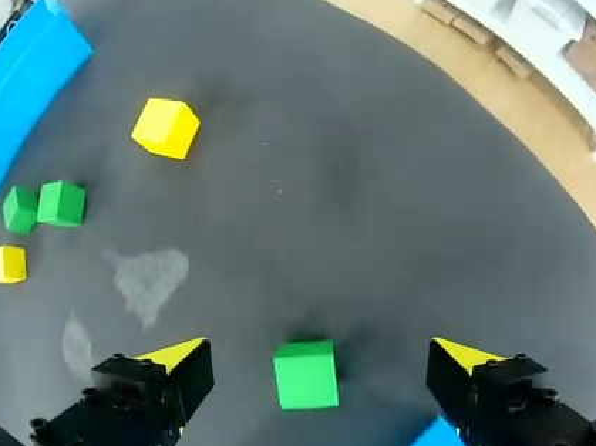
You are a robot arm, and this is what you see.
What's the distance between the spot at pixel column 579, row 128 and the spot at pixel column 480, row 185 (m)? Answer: about 1.393 meters
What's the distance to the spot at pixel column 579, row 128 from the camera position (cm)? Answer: about 85.4 centimeters
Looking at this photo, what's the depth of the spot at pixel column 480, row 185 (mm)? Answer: about 165 millimeters
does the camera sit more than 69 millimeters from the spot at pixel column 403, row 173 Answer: yes
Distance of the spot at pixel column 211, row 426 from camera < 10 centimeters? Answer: no
